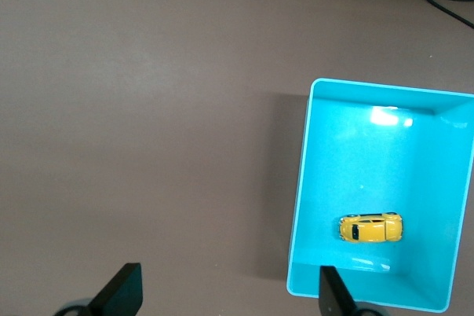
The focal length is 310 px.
* **the yellow beetle car axial distance ahead of gripper:** 32 cm
* **the yellow beetle car horizontal side vs hand:** right
